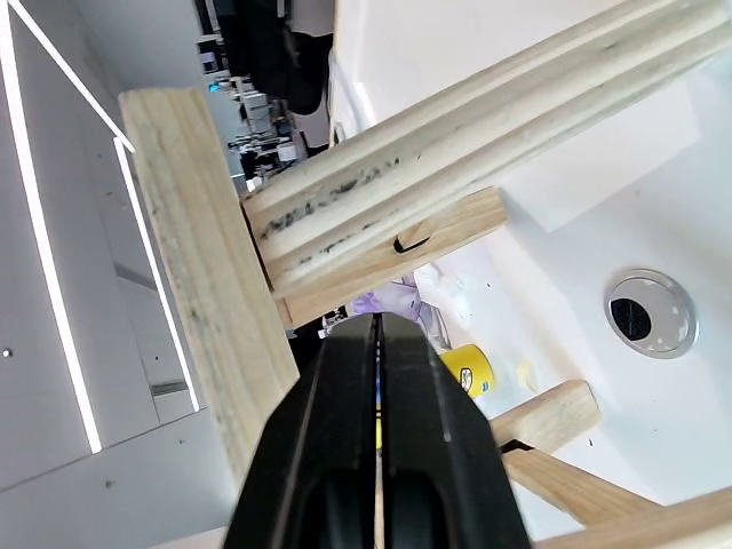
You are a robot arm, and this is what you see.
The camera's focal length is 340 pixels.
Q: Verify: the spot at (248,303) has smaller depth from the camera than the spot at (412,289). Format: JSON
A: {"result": true}
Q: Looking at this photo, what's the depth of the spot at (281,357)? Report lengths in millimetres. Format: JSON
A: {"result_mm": 108}
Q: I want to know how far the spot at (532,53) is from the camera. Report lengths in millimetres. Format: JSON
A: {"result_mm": 128}
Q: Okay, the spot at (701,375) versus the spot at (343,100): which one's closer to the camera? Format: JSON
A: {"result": "spot at (701,375)"}
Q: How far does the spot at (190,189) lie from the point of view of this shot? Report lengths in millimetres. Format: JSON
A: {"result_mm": 108}
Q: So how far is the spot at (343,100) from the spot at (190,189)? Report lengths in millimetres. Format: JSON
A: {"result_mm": 649}
